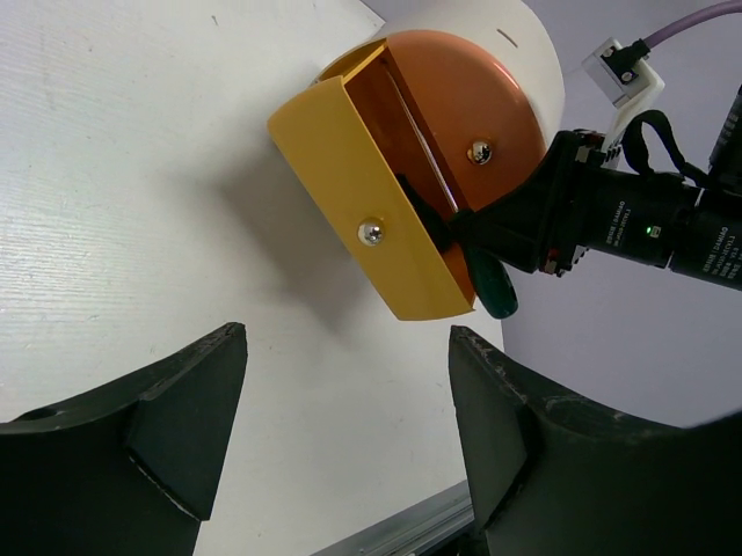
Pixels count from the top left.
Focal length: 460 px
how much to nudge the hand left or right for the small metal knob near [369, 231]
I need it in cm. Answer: right 1 centimetre
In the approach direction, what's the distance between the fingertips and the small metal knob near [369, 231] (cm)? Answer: 18 centimetres
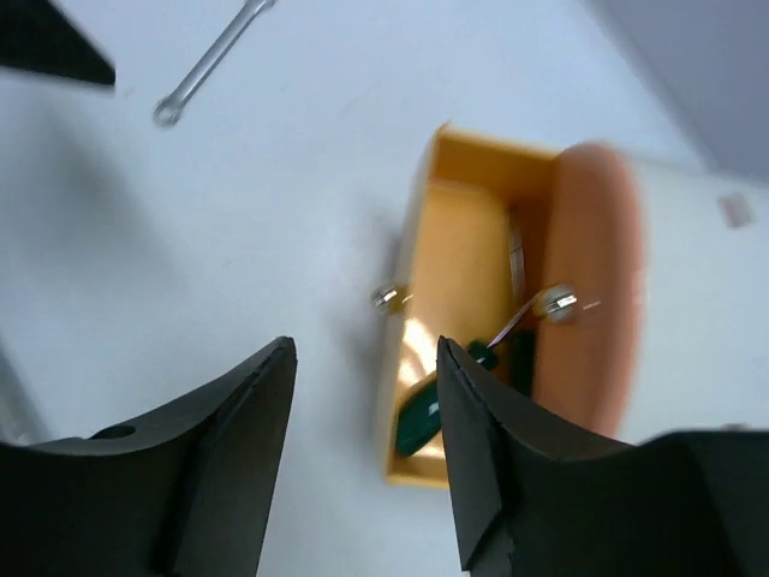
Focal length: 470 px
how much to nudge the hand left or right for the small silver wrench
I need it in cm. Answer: left 21 centimetres
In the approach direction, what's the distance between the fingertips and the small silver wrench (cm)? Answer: 35 centimetres
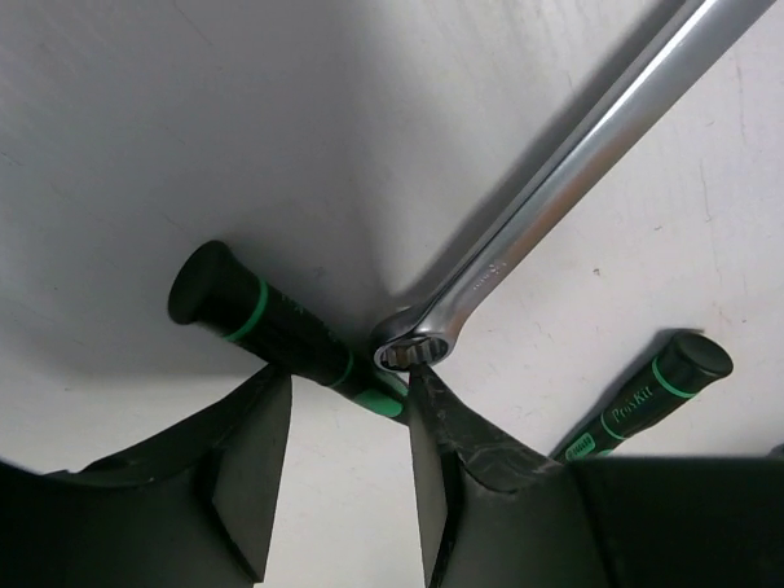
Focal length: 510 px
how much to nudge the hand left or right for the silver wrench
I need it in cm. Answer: right 2 centimetres
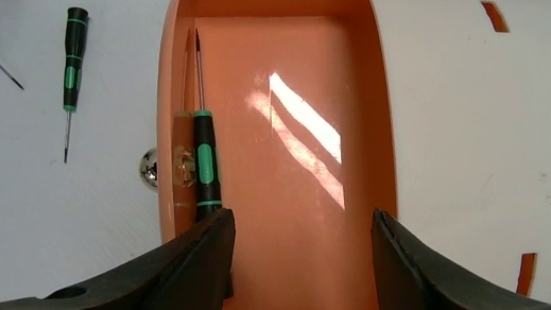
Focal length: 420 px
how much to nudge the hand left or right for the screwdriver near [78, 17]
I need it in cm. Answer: left 23 centimetres
